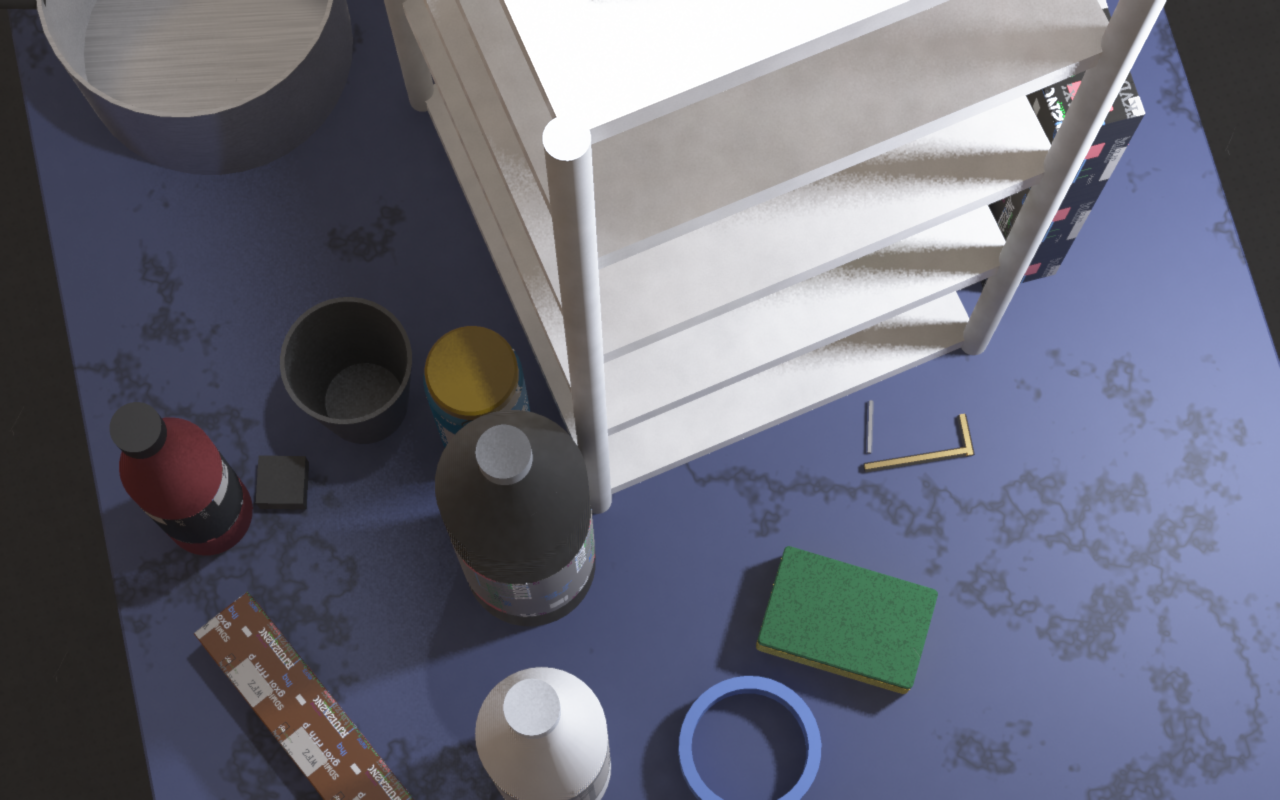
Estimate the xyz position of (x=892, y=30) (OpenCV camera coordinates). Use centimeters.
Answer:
(12.1, -17.7, 109.4)

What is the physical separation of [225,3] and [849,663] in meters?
0.645

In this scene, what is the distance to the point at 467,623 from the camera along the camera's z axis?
1.525 meters

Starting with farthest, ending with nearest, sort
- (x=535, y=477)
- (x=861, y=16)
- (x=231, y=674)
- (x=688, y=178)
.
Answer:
1. (x=231, y=674)
2. (x=535, y=477)
3. (x=688, y=178)
4. (x=861, y=16)

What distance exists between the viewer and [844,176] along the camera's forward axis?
124.6 centimetres

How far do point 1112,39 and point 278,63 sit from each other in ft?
2.407

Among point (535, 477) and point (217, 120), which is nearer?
point (535, 477)

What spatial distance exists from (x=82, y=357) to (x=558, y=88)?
2.471ft

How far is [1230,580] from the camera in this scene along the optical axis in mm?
1532

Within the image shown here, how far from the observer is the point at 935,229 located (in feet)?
4.619

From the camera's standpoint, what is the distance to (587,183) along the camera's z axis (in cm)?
94.1

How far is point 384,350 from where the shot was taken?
153.5cm

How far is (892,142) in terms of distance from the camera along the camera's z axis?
1086 millimetres

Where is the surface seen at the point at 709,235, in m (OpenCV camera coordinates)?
(0.038, -0.089, 1.237)

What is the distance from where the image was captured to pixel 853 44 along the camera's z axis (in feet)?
3.582

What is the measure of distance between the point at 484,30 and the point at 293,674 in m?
0.544

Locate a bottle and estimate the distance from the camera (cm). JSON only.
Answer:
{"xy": [519, 515], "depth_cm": 127.2}

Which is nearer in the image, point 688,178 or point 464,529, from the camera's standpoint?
point 688,178
